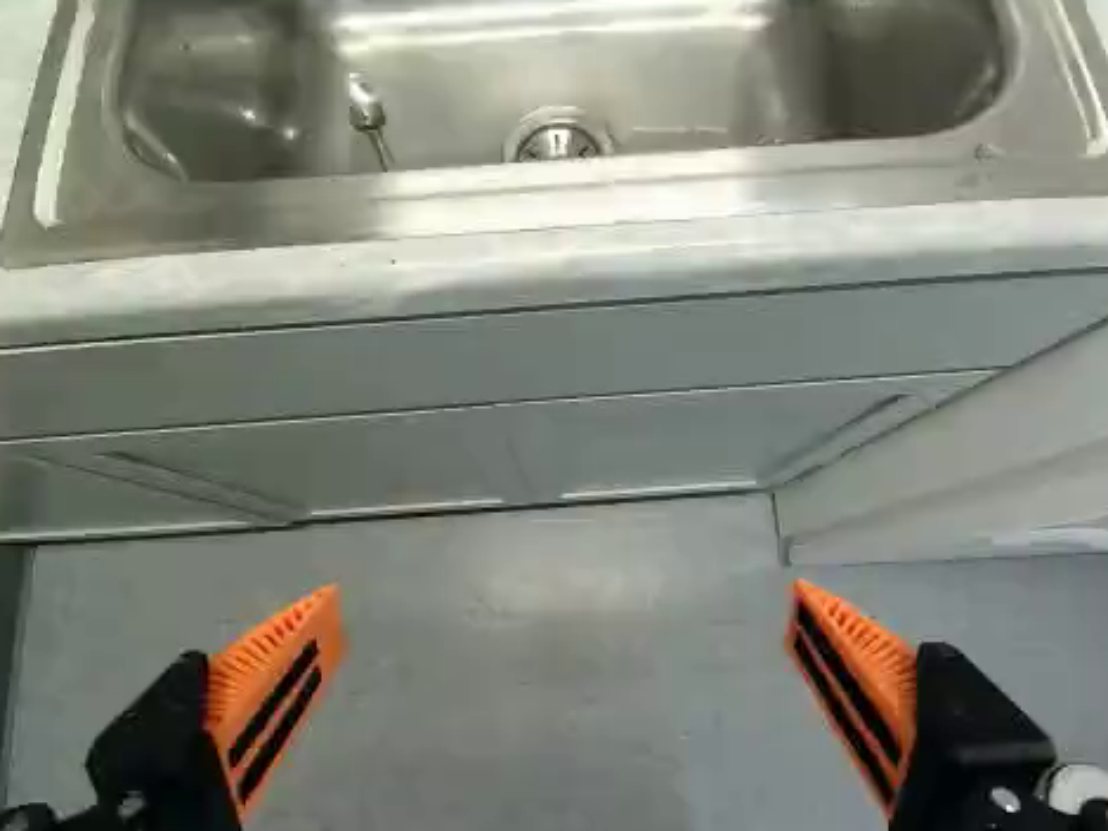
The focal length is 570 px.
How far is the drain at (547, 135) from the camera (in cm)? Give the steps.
True span ≈ 9.3 cm
Edge pixels: (511, 135), (605, 135)
Span in the image = 605 − 511 = 94 px
Distance = focal length × true span / span in the image = 570 × 9.3 / 94 = 56.4 cm
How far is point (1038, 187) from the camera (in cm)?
29.4
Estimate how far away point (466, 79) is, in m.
0.56
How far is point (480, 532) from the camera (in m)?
1.09
